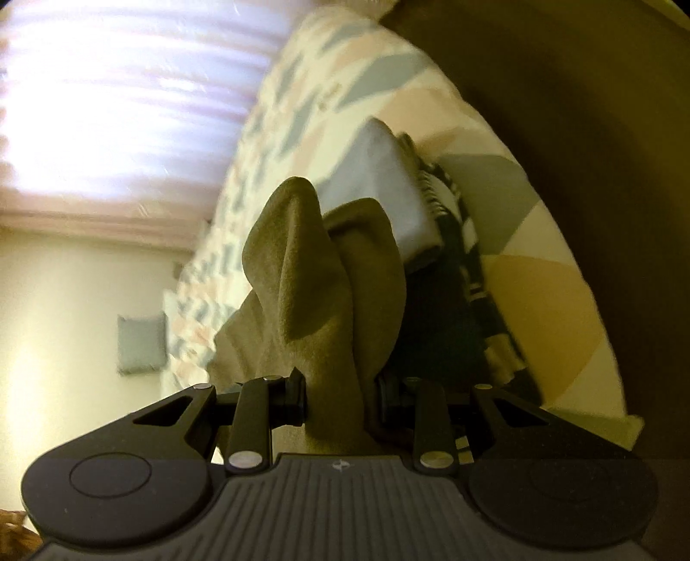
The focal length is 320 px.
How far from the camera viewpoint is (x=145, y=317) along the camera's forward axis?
2.155m

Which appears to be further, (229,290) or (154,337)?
(154,337)

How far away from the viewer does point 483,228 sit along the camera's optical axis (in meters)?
0.280

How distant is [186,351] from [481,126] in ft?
5.461

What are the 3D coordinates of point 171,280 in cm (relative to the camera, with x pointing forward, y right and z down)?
(243.4, -147.6, -12.6)

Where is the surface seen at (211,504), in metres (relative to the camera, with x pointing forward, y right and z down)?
(0.045, -0.024, 0.038)

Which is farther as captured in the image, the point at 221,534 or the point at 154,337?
the point at 154,337

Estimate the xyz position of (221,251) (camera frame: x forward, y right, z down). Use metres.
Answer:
(1.328, -0.548, -0.192)

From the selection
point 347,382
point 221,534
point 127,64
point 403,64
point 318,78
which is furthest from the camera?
point 127,64

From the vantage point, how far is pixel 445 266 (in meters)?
0.228

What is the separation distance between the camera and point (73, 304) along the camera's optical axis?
184.3 centimetres

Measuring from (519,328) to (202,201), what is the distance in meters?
2.364

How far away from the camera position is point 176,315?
212.0 centimetres

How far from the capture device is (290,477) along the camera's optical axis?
5.4cm

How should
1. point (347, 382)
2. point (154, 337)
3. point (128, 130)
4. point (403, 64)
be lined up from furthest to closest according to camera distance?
point (154, 337)
point (128, 130)
point (403, 64)
point (347, 382)

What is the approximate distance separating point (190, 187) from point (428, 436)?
237.9 centimetres

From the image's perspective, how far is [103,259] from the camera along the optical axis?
215.0 cm

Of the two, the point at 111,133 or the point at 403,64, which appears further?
the point at 111,133

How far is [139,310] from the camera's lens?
2.158 meters

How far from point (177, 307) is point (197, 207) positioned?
765 millimetres

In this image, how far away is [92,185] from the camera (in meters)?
1.702

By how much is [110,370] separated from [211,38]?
222.5cm

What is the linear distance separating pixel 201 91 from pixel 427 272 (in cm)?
188.0
